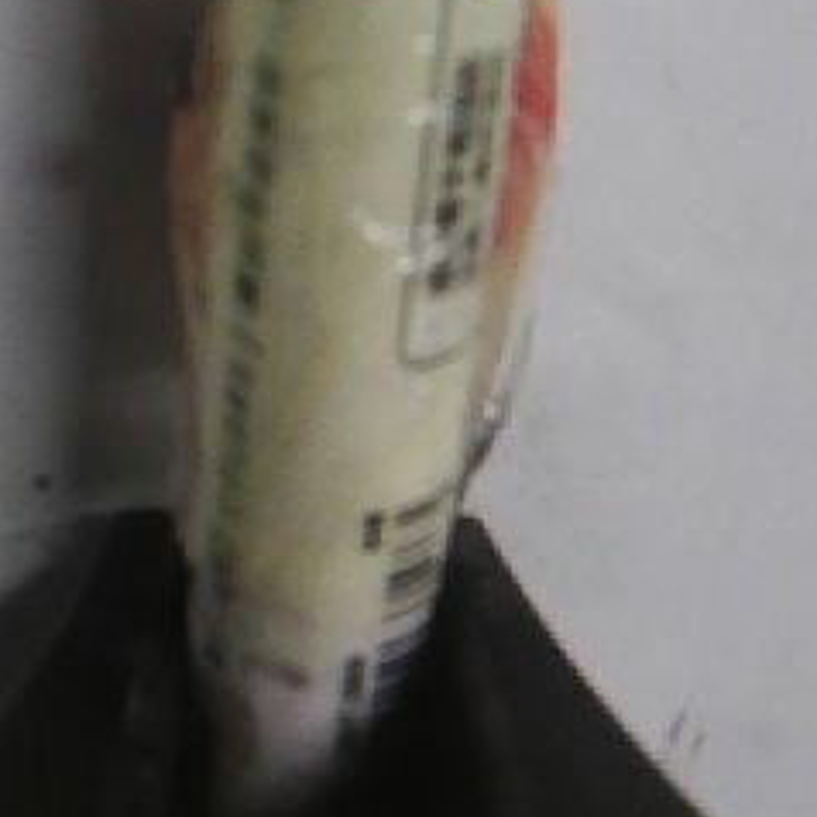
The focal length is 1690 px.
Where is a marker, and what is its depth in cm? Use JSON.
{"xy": [386, 90], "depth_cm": 7.7}
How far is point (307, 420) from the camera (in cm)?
8.3
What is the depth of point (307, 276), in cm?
8.0
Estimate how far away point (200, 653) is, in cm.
9.0
